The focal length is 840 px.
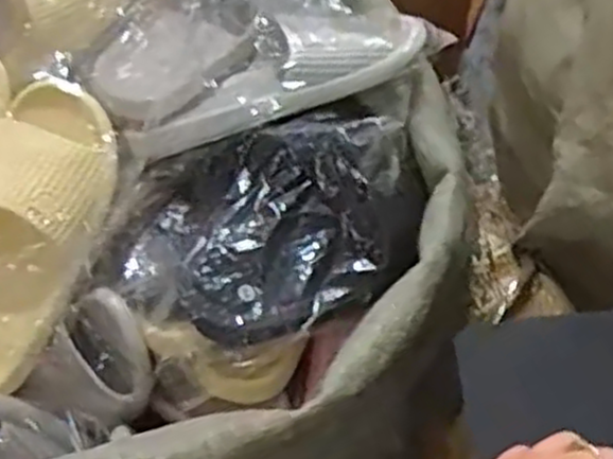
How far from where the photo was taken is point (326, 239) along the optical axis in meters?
0.69

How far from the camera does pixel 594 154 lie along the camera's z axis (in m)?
0.60

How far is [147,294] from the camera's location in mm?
680

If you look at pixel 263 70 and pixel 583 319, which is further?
pixel 263 70

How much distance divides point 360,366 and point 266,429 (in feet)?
0.26

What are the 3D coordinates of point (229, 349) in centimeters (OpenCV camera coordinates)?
(-5.9, 9.3, 65.7)

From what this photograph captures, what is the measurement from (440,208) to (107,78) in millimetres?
317

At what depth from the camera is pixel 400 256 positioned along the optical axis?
702 millimetres

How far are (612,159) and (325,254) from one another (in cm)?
23.4

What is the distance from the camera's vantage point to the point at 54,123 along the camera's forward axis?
738mm

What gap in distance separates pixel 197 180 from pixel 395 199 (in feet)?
0.56

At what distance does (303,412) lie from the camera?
21.17 inches

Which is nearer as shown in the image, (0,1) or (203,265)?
(203,265)

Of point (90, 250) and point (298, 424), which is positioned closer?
point (298, 424)

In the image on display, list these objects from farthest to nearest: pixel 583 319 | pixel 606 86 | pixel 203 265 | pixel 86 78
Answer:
1. pixel 86 78
2. pixel 203 265
3. pixel 606 86
4. pixel 583 319

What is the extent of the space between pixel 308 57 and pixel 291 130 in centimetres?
6.8

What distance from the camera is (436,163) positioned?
717 mm

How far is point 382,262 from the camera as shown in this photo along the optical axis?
0.69 m

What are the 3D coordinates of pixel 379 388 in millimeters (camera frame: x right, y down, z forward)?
(56, 121, 639)

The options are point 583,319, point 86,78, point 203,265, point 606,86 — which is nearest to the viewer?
point 583,319

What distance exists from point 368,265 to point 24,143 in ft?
0.96

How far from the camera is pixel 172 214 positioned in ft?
2.42

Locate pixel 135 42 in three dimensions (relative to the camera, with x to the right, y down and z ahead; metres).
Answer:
(-0.152, -0.166, 0.763)
